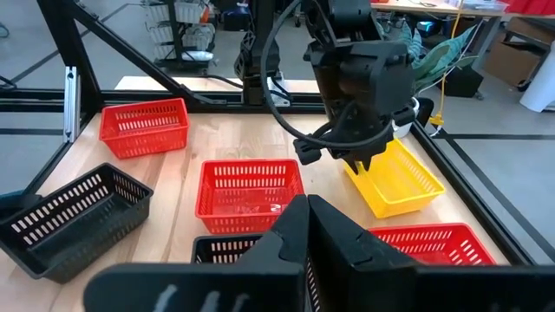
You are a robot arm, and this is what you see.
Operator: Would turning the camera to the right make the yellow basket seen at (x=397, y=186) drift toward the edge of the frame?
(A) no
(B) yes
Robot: A
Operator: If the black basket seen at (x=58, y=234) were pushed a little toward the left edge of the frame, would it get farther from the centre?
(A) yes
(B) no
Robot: A
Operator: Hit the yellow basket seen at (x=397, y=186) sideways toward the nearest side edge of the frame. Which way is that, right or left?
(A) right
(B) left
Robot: A
